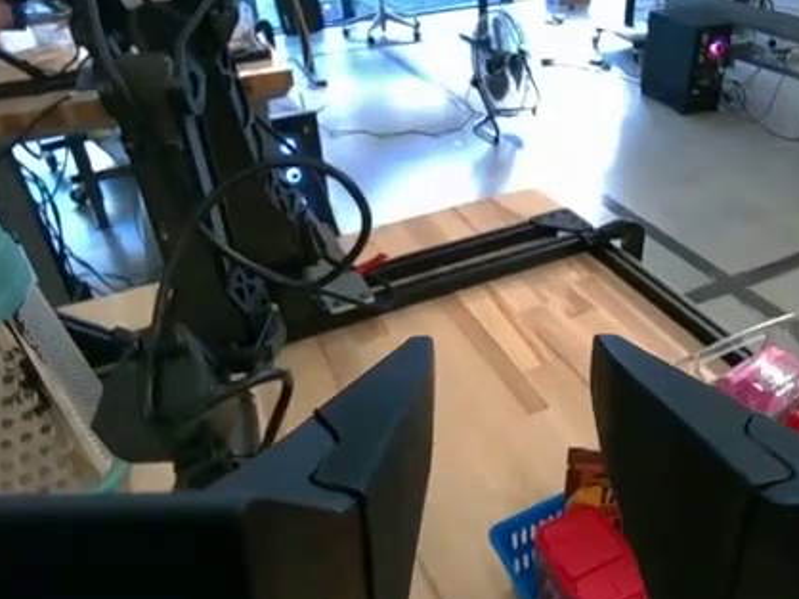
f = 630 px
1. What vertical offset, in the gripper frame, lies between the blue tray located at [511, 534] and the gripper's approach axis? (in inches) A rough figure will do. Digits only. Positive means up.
-10
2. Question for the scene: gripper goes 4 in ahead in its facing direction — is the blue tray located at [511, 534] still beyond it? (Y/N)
Y
